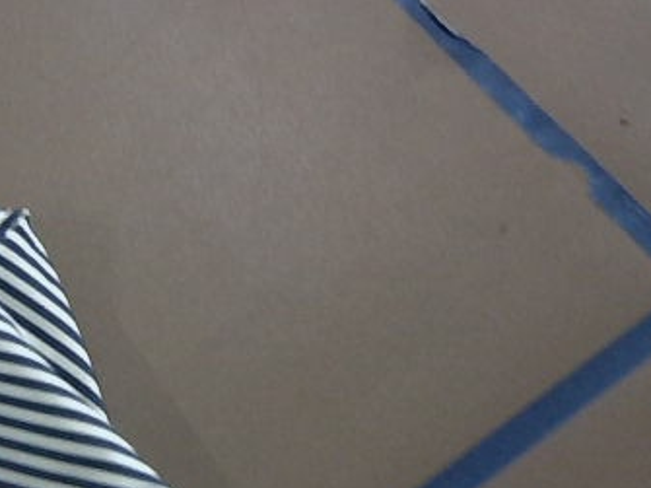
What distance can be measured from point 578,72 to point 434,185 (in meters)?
0.065

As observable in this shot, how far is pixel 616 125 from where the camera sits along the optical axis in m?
0.310

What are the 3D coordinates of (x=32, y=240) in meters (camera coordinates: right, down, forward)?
(-0.100, -0.001, 0.300)

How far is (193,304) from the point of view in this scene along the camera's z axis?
295mm

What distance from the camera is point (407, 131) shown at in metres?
0.315

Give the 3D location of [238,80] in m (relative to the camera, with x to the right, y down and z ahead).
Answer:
(-0.032, -0.060, 0.329)

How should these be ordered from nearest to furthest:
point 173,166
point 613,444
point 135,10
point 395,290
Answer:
point 613,444 < point 395,290 < point 173,166 < point 135,10

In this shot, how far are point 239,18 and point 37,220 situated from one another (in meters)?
0.108

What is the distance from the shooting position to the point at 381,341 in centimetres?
28.5

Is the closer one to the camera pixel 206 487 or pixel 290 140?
pixel 206 487

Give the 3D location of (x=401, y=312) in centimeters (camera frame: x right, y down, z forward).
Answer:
(2.4, 2.2, 28.9)

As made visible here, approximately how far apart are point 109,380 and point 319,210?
90mm

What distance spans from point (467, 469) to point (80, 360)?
0.124m

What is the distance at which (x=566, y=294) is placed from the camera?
288 millimetres

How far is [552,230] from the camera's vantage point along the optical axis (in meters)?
0.297

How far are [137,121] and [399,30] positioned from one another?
10.2 centimetres

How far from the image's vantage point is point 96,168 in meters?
0.319

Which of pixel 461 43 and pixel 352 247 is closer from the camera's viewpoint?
pixel 352 247

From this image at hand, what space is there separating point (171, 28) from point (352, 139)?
86mm

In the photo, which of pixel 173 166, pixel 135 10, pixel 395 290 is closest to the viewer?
pixel 395 290

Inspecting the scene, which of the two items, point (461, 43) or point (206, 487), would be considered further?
point (461, 43)

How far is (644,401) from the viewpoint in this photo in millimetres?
273

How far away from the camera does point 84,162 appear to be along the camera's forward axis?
32.0 cm
